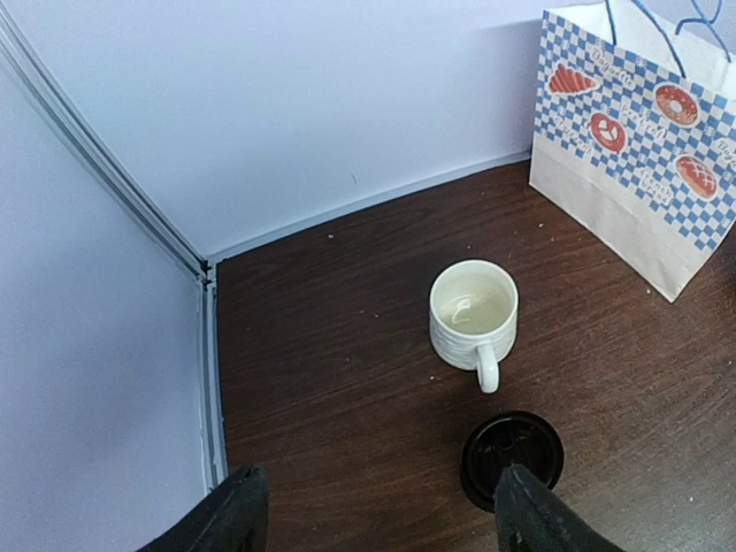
[request] Is the cup in the direction the gripper goes when it moves right in the camera image?
[reply] yes
[request] Holding the black plastic lid still, which way must the gripper be shifted, right or left as the camera sees it, to end up at the black plastic lid?
[reply] right
[request] If this image were split down the middle into two tiles, which tile would lack the black plastic lid, right or left?
[reply] left
[request] Were the cup dragged directly away from the gripper, would it drift left or right in this view?
[reply] right
